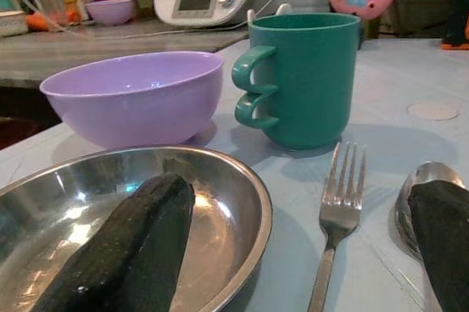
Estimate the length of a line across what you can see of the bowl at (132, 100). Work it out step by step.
Actual size ~ 12.0 cm
Opposite edges: (52, 106), (220, 94)
Size in the image = sqrt((220 - 52)**2 + (106 - 94)**2) = 168 px
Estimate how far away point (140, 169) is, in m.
0.225
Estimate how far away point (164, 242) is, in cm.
7.6
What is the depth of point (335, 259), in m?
0.174
